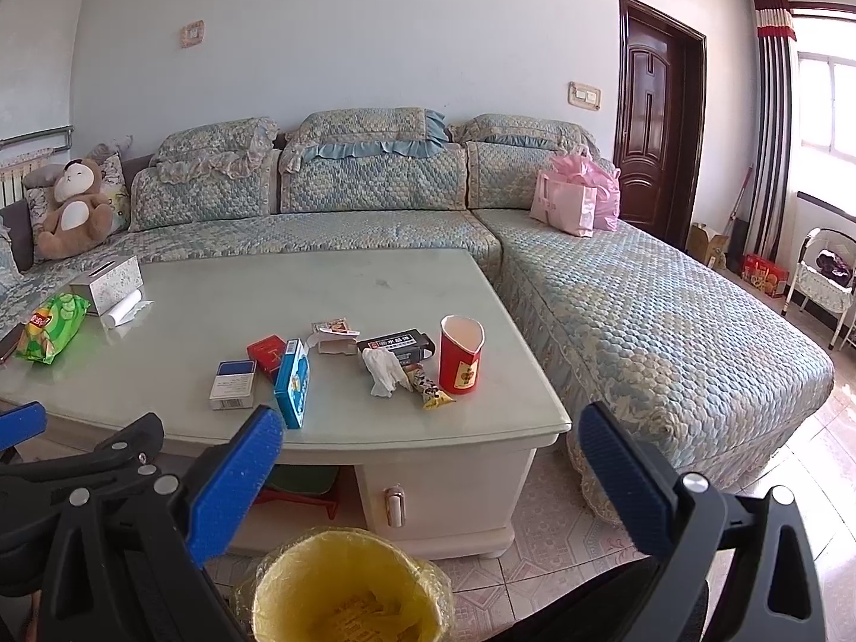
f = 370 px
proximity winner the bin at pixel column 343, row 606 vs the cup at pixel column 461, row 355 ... cup
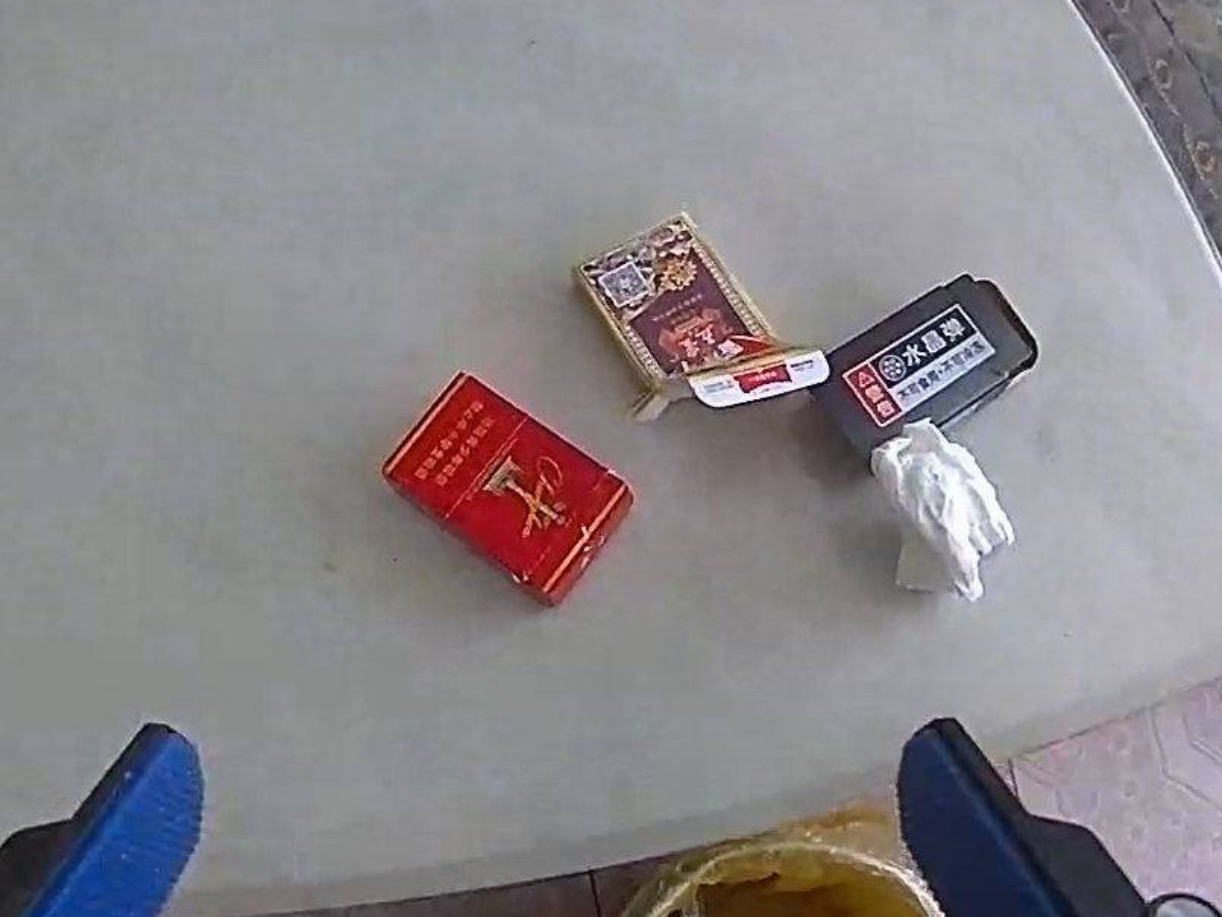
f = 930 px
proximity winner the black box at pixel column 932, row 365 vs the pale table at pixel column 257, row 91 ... black box
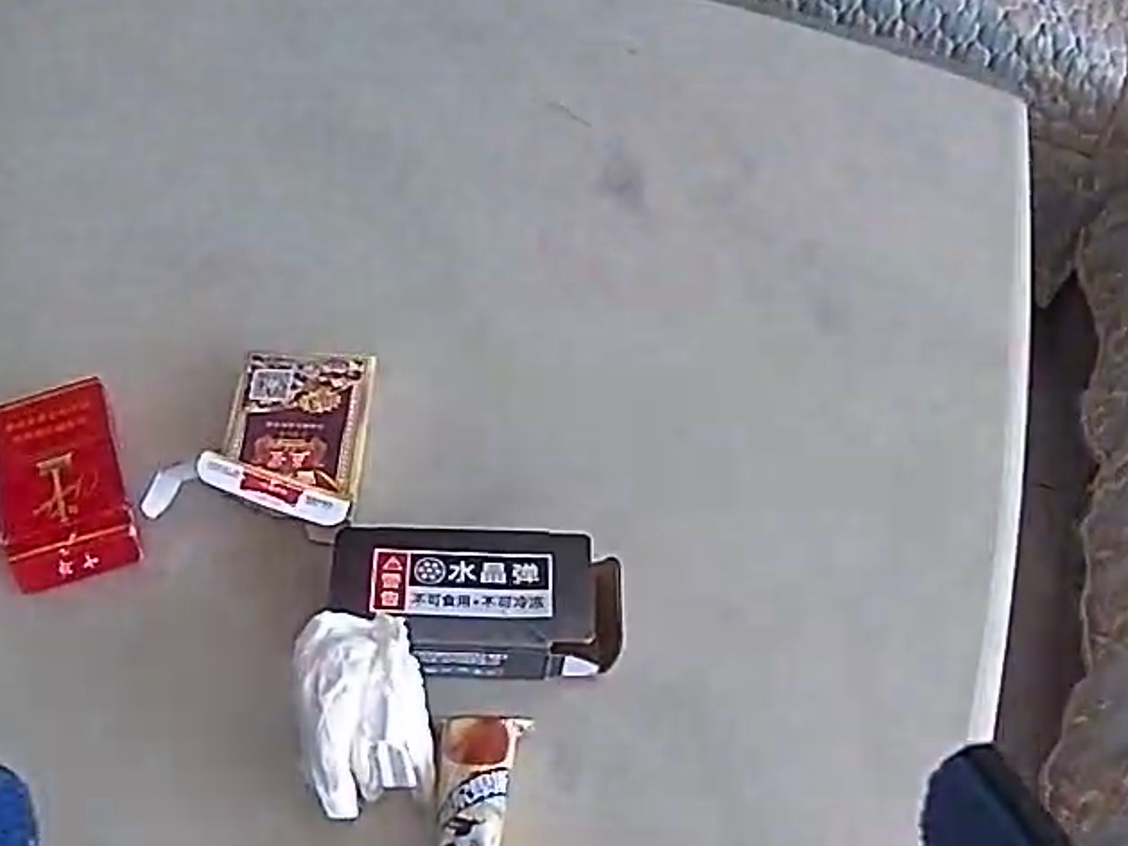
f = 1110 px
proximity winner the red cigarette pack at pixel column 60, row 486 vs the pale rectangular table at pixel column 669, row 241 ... red cigarette pack
